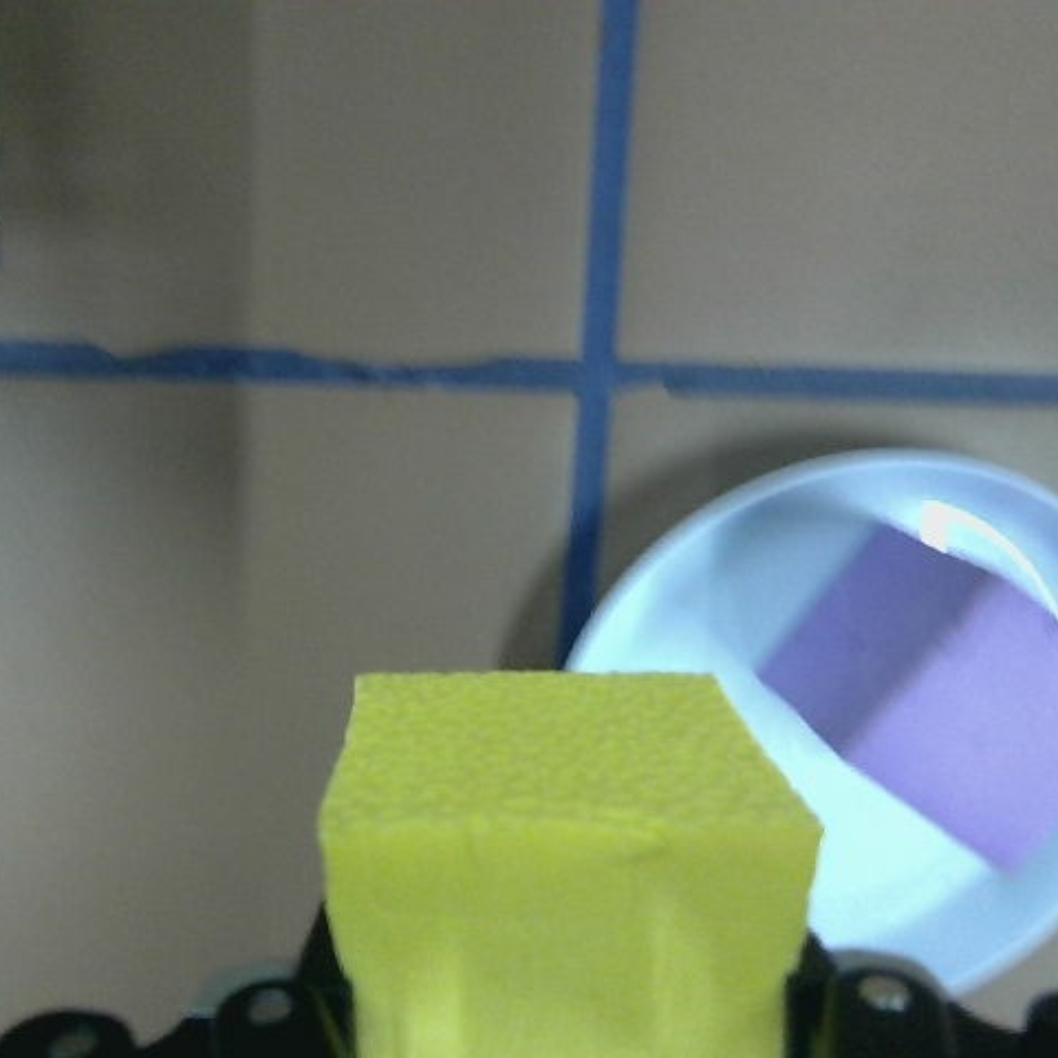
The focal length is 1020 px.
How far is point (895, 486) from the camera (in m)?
0.291
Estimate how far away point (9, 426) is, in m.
0.274
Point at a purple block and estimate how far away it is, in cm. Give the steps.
Pixel: (1048, 717)
Edge pixels: (884, 783), (1033, 600)
Span in pixels = √((1033 − 884)² + (783 − 600)²) = 236 px
Physical span ≈ 6.0 cm
Depth = focal length × physical span / span in pixels = 1020 × 6.0 / 236 = 25.9 cm
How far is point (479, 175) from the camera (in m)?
0.270
